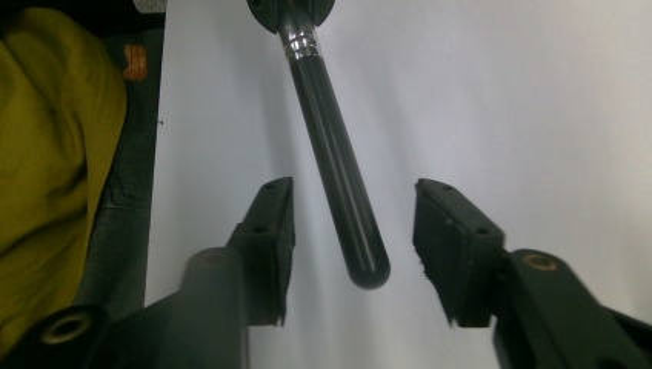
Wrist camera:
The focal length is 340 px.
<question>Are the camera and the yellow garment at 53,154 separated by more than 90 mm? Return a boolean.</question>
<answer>true</answer>
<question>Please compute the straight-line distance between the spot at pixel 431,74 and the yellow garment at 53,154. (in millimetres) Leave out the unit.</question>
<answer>253</answer>
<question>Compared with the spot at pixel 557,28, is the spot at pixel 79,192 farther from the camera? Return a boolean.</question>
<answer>true</answer>
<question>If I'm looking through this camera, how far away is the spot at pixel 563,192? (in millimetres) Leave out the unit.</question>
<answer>171</answer>
